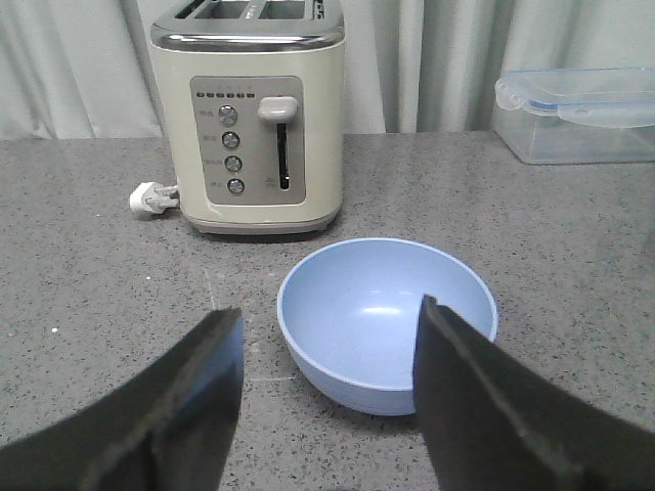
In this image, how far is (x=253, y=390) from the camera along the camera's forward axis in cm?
32.2

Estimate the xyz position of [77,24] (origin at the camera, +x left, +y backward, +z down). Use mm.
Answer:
(290, -585, -230)

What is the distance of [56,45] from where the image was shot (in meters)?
0.600

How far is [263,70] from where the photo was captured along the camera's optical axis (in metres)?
0.365

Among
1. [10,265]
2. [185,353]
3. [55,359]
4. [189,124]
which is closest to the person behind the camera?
[185,353]

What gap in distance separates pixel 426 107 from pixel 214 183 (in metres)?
0.369

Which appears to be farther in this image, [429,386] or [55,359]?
[55,359]

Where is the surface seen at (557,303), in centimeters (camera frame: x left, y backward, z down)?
(-17.6, -38.8, 6.2)

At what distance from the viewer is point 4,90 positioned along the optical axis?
0.624 metres

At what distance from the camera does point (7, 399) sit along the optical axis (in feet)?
1.036

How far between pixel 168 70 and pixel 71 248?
19.3cm

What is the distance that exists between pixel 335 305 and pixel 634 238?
0.963ft

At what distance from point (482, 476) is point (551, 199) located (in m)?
0.486

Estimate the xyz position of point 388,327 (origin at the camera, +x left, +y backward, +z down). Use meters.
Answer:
(-0.043, -0.356, 0.075)

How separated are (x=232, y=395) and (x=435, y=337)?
4.3 cm

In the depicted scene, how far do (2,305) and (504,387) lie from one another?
1.370 feet

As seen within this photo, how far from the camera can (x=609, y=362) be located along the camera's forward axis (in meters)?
0.338

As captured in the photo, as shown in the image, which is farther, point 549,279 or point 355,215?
point 355,215

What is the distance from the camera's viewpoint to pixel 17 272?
0.422m

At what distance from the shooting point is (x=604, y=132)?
0.555 metres

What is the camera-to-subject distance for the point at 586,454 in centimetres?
6.3

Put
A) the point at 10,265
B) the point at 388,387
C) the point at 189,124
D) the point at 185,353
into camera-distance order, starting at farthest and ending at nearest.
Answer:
the point at 10,265 > the point at 189,124 > the point at 388,387 > the point at 185,353

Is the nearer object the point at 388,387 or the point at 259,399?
the point at 388,387
